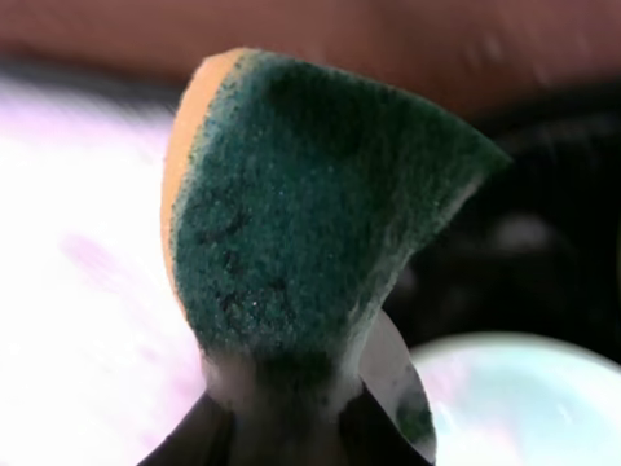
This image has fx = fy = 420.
Q1. How far does the camera sit from the surface at (529, 135)? Give it in centimeters. Return JSON.
A1. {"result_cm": 19.8}

Q2. What's the depth to the surface at (109, 168)? Give it in centimeters. Return JSON.
A2. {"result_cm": 17.9}

Q3. What is the depth value of the surface at (454, 84)? Give it in centimeters. Return JSON.
A3. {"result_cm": 21.3}

Q4. I want to know how far the surface at (467, 359) is from the camera. Give it in centimeters. Return JSON.
A4. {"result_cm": 18.7}

